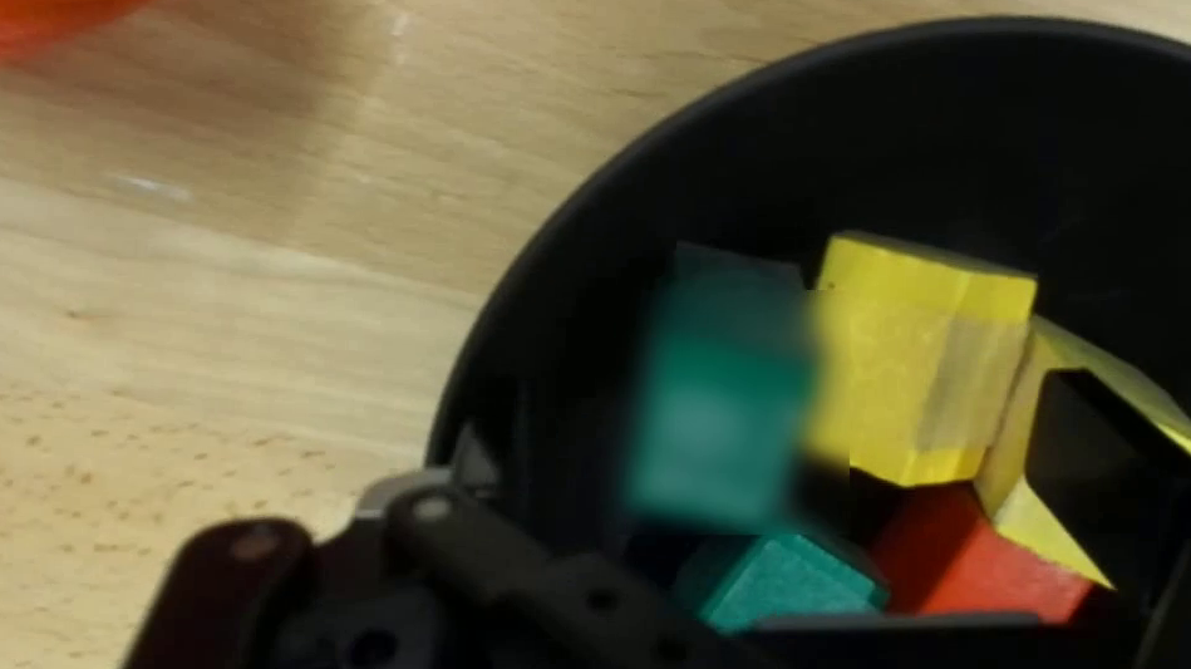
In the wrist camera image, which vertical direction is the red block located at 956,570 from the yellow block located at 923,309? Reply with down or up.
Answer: down
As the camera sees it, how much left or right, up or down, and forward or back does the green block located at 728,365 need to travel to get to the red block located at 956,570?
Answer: 0.047m right / 0.040m down / 0.028m forward
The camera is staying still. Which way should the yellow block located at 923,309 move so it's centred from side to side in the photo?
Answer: left
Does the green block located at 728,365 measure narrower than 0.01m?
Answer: no
